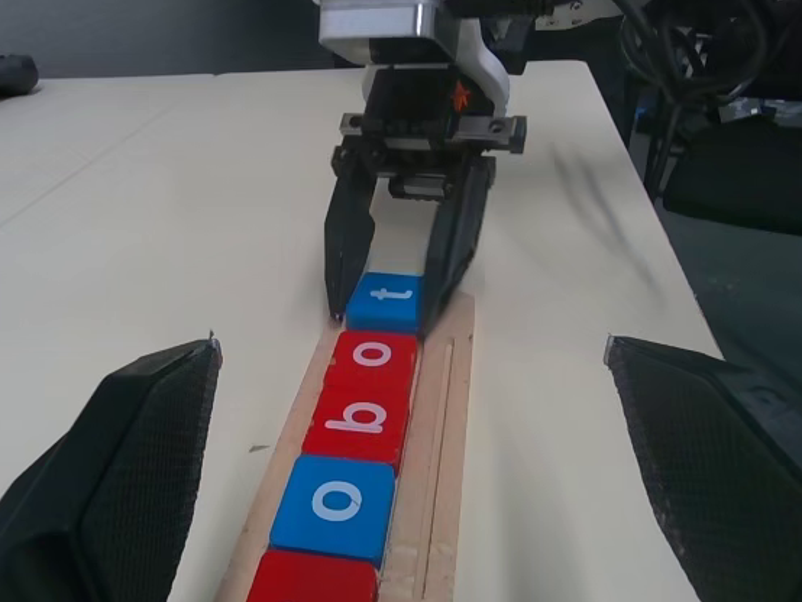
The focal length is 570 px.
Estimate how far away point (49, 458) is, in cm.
6.4
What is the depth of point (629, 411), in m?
0.094
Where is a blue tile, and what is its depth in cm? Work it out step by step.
Position in the image: (335, 507)
Opposite edges: (283, 497), (388, 516)
Apparent size = √((388 - 283)² + (516 - 497)²) = 107 px
Physical size ≈ 2.8 cm
Depth = focal length · physical size / apparent size = 570 · 2.8 / 107 = 14.9 cm
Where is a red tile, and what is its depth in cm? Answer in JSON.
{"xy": [309, 601], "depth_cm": 12.8}
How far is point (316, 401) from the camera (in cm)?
19.0
